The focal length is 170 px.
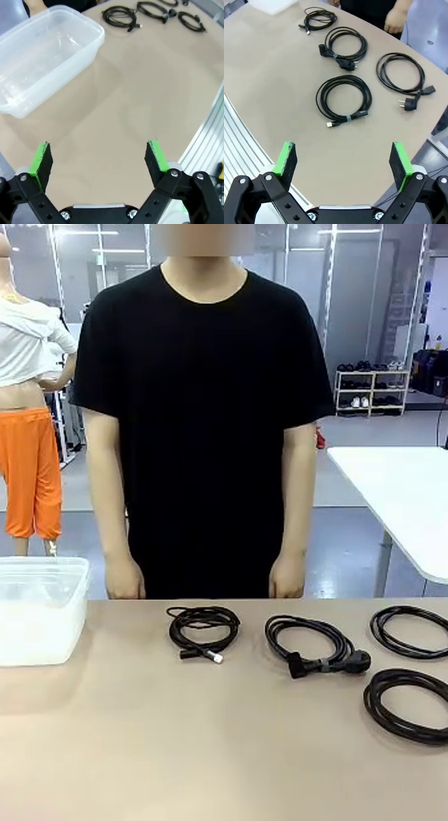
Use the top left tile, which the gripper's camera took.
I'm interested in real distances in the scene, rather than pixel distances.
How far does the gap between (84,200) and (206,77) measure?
586 mm

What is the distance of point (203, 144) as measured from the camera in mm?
630

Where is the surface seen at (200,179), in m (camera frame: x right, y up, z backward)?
(0.057, -0.042, -0.091)

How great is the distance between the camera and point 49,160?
0.129 m

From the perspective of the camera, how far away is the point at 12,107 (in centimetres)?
30.0

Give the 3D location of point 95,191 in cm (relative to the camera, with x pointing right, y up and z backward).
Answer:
(-3.7, -18.8, -36.7)

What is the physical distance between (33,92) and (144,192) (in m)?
0.351

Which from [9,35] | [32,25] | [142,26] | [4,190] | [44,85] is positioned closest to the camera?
[4,190]

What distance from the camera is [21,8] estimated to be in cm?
180.9

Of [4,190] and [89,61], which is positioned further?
[89,61]

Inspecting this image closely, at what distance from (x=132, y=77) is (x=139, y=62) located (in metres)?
0.070

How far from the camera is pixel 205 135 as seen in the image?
25.48 inches

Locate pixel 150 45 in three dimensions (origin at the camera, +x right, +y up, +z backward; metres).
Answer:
(0.145, 0.242, -0.576)

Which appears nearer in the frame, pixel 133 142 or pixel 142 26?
pixel 133 142

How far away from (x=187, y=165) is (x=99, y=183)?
1.261 feet

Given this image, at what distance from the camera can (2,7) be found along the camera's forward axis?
1.793m

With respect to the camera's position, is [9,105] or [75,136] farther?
[75,136]

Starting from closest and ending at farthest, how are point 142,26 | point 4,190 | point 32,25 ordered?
point 4,190 → point 32,25 → point 142,26

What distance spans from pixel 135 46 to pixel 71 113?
0.325 meters

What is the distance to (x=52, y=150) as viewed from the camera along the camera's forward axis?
0.386m

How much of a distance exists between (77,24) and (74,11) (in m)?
0.047

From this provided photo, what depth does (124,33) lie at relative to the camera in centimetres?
57.8

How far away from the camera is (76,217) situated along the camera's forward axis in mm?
70
